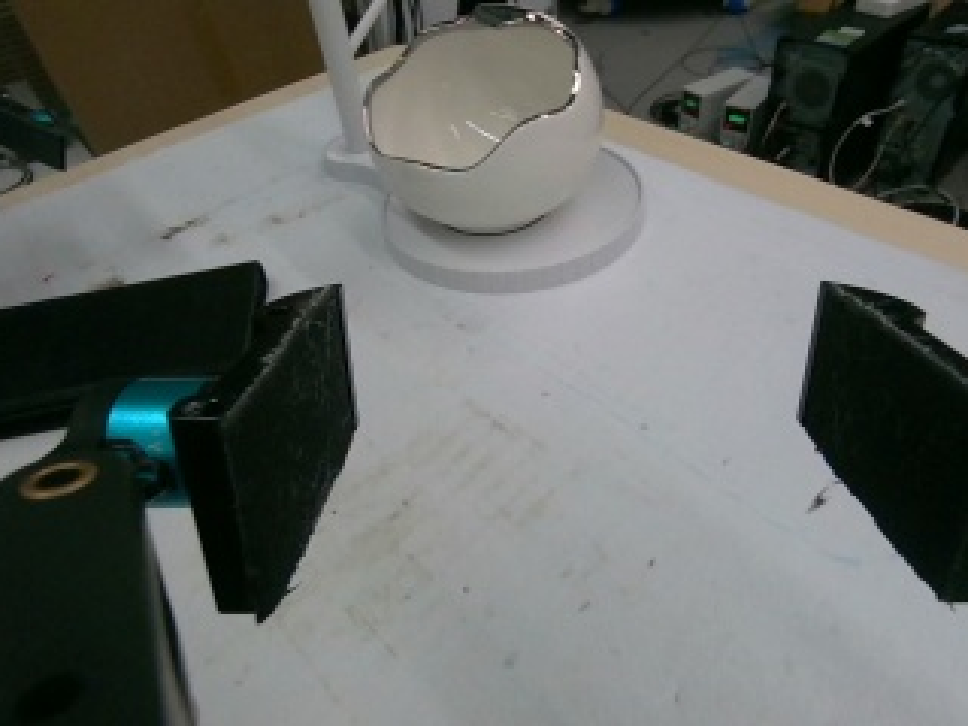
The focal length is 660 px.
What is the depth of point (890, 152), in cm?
155.0
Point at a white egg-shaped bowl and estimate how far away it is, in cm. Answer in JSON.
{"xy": [485, 104], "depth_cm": 41.9}
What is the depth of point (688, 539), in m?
0.253
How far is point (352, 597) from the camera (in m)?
0.247
